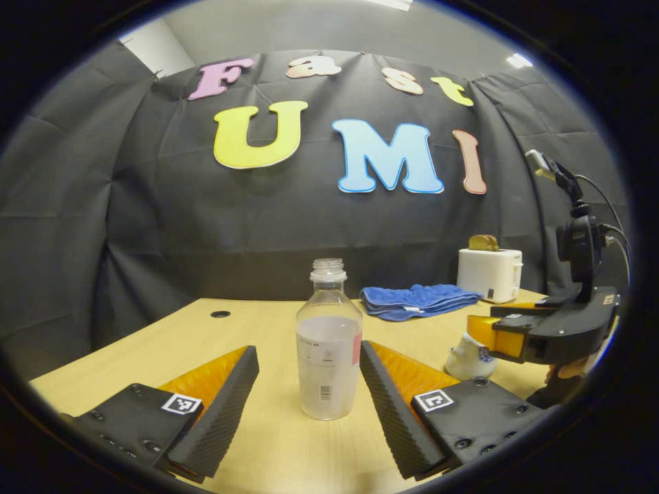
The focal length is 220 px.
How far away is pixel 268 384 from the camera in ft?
0.822

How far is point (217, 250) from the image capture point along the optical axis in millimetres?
622

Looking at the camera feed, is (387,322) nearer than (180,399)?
No

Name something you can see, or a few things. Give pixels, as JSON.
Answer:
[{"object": "uncapped water bottle", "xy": [329, 357]}]

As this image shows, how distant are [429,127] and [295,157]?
579 mm

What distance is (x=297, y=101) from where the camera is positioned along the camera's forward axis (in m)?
0.641

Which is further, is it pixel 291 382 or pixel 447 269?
pixel 447 269

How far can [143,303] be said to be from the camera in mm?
577

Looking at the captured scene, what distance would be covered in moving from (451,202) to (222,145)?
0.849 metres

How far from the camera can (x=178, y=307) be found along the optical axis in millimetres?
604

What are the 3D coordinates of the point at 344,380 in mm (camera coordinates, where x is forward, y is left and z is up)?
(172, -19, -142)

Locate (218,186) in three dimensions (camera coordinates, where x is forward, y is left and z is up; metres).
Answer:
(0.615, 0.350, 0.227)

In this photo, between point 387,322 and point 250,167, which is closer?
point 387,322

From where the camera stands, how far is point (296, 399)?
8.68 inches

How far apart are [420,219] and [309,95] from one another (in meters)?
0.661

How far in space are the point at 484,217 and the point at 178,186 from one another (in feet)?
3.868

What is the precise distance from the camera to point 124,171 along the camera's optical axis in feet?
1.799

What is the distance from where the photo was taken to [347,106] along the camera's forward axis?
2.182 ft
